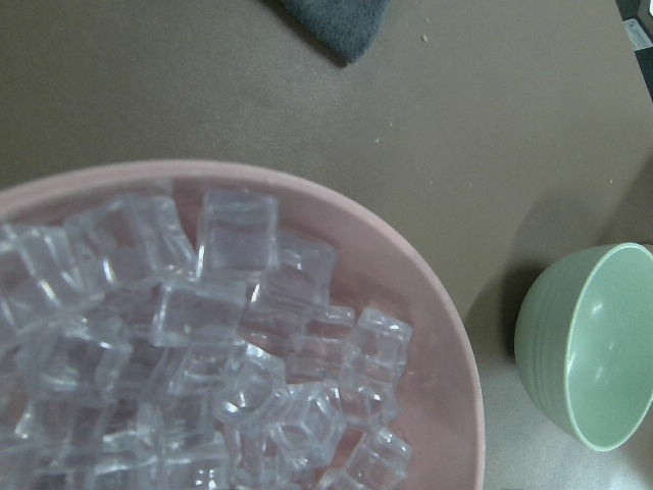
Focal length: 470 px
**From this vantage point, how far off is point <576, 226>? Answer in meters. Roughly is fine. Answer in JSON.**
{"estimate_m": 0.37}

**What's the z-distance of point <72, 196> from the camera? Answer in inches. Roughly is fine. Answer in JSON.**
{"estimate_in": 5}

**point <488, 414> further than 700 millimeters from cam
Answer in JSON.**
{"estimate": false}

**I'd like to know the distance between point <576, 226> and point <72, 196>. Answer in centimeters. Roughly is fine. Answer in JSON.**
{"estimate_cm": 36}

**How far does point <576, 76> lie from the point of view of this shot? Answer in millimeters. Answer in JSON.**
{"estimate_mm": 353}

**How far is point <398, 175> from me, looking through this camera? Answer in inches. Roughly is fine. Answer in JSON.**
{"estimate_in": 10}

